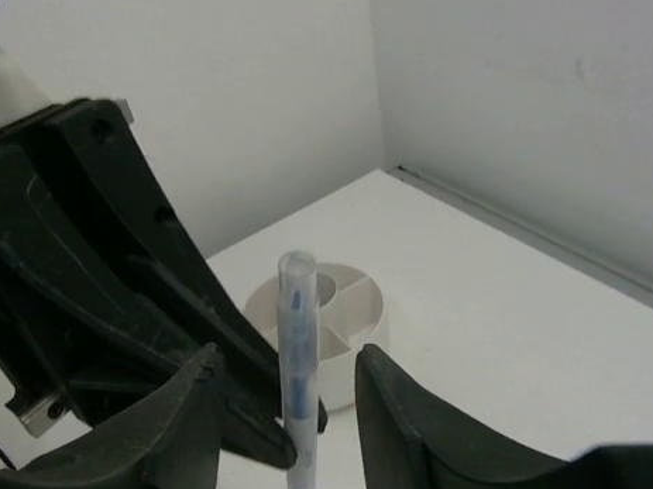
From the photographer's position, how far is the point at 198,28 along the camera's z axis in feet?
2.46

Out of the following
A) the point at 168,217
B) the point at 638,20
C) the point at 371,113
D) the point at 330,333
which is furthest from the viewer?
the point at 371,113

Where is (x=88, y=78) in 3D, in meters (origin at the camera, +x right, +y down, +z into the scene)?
(-0.303, -0.211, 0.696)

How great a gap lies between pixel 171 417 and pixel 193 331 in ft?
0.26

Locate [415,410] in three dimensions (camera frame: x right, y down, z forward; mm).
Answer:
(15, 29, 95)

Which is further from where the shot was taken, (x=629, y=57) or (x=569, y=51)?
(x=569, y=51)

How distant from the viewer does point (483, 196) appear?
0.87 m

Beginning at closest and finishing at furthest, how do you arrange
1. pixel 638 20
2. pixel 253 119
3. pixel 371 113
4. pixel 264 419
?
pixel 264 419
pixel 638 20
pixel 253 119
pixel 371 113

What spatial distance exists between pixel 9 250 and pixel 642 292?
0.70 meters

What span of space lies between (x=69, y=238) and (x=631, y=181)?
0.67 m

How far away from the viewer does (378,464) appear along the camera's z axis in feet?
0.34

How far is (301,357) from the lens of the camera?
5.11 inches

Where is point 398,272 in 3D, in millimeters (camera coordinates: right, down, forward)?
(92, 37, 725)

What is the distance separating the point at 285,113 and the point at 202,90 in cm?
14.6

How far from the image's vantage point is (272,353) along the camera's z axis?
16.8 cm

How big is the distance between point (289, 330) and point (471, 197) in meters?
0.79

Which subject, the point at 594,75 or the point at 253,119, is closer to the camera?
the point at 594,75

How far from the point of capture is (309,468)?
0.543 ft

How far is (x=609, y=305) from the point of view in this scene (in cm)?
62.8

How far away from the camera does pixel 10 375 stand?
0.578 feet

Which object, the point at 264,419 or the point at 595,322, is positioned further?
the point at 595,322

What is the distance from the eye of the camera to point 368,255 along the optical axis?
76.1cm

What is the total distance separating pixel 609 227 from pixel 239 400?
676 millimetres
